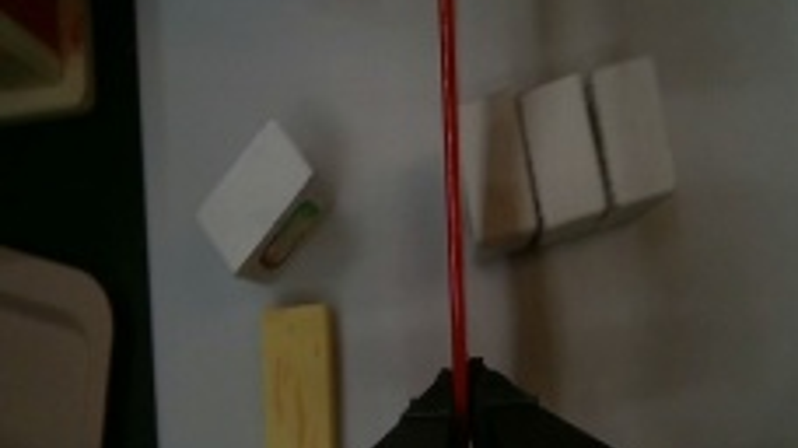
If the smaller white block at <260, 208> should be pushed toward the roll, do the fingers go on its right or left side in the camera image? left
Suppose the smaller white block at <260, 208> is pushed on its left side, camera view. Does it slide toward the roll? yes
